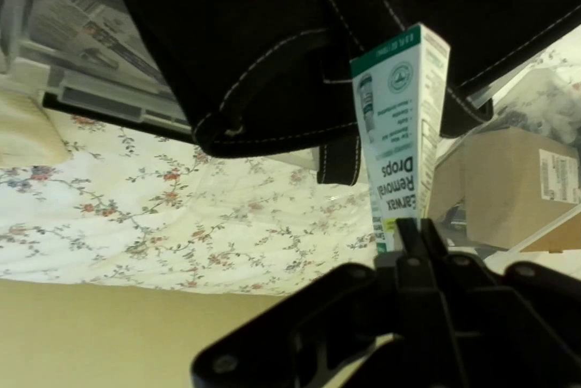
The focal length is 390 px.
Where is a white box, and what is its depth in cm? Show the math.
Position in the image: (395, 124)
Opposite edges: (360, 134), (438, 143)
Span in the image = √((438 − 360)² + (143 − 134)²) = 79 px
Real span ≈ 3.6 cm
Depth = focal length × real span / span in the image = 390 × 3.6 / 79 = 17.8 cm
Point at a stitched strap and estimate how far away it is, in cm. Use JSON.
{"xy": [339, 161], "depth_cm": 30.3}
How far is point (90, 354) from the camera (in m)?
0.815
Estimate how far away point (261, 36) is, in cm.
19.8
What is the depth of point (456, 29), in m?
0.255
